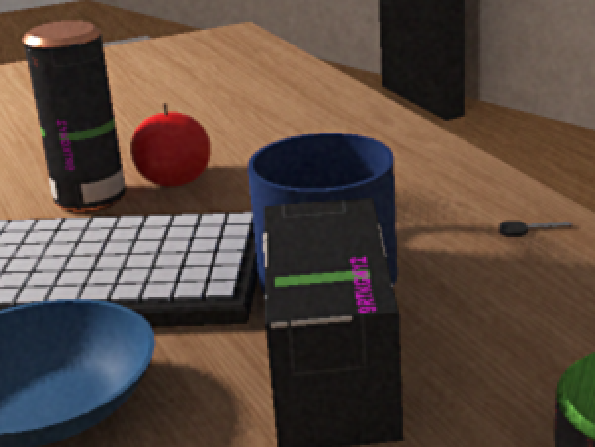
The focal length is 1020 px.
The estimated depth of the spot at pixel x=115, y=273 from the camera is 66.6 cm.
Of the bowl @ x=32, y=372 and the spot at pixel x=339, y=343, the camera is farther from the bowl @ x=32, y=372.
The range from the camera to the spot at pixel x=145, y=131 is 79.4 cm.
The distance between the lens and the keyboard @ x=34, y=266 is 68.7 cm.
